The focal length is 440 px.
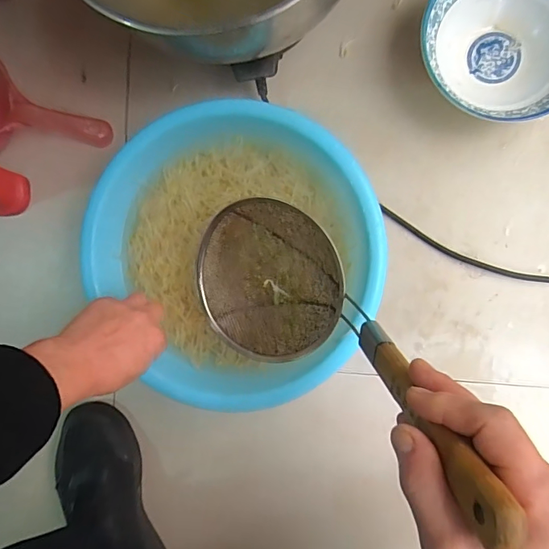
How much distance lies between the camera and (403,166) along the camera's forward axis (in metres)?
0.574

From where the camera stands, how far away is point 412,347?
0.572 metres

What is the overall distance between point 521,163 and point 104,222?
52.4 centimetres

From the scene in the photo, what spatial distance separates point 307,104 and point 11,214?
0.437m

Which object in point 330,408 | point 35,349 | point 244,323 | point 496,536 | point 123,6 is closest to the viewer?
point 496,536

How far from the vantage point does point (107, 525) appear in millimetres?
541

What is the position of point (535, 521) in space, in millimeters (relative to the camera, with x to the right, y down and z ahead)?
(116, 109, 195)

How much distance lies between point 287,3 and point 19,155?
473mm

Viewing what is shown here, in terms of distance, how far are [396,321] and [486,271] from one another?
133 mm

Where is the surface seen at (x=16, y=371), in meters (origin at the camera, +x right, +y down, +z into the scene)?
(-0.207, 0.078, 0.369)

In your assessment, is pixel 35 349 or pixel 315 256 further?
pixel 315 256

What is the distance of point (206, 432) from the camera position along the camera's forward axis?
636 millimetres

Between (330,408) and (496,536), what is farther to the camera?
(330,408)

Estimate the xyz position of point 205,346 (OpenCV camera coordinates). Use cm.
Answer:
(-8.6, 9.0, 56.3)

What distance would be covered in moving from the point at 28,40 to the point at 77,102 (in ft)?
0.403

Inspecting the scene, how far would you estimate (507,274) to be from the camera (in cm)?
56.0

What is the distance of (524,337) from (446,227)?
0.562 ft

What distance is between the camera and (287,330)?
20.11 inches

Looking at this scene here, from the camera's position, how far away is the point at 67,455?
1.985ft

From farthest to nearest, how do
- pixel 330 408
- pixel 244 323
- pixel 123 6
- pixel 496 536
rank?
pixel 330 408 → pixel 244 323 → pixel 123 6 → pixel 496 536

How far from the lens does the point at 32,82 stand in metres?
0.633

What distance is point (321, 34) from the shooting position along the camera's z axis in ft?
1.922

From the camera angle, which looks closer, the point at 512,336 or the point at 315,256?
the point at 315,256
